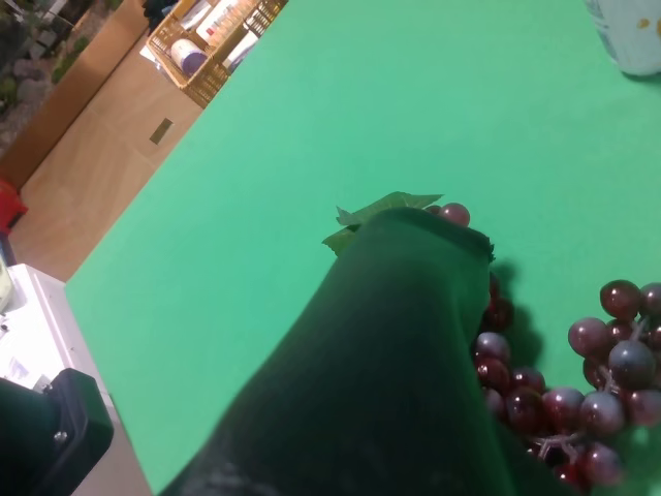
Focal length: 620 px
Query: Which object, the spot at (224, 151) or the spot at (176, 98), has more distance to the camera?
Result: The more distant is the spot at (176, 98).
Query: What is the distance between the camera and the spot at (276, 246)? Use inches. No need to be exact.
Result: I'd say 20 inches.
Query: Please tell me the depth of the spot at (43, 330) as seen from the camera. Use inches. No need to be exact.
Result: Maybe 50 inches.
Query: Work out how far the spot at (373, 137) is from the camera's viewpoint. Use inches. No need to be exact.
Result: 20 inches.
Query: The spot at (439, 24) further away than the spot at (268, 78)?
Result: No
Query: Calculate the distance from the spot at (268, 78) to the spot at (373, 137). Use inches. No need to be exact.
Result: Just about 9 inches.
Query: Not the pixel distance, the real one: how far is the spot at (276, 246) from the spot at (43, 330)? Use inches. No need to be exact.
Result: roughly 36 inches
